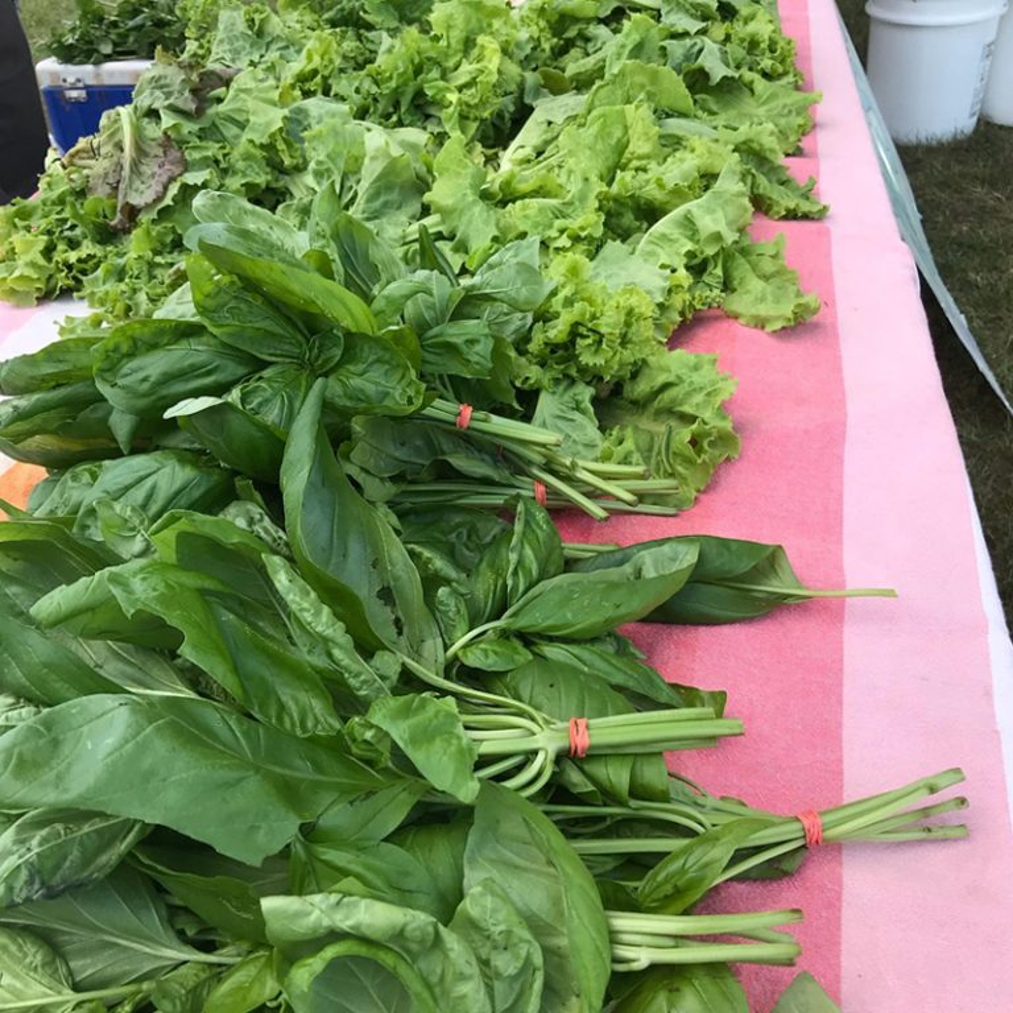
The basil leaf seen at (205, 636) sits 23.0in from the camera.
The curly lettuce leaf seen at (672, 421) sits 33.5in from the camera.
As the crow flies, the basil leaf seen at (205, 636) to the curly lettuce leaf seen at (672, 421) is 13.5in.
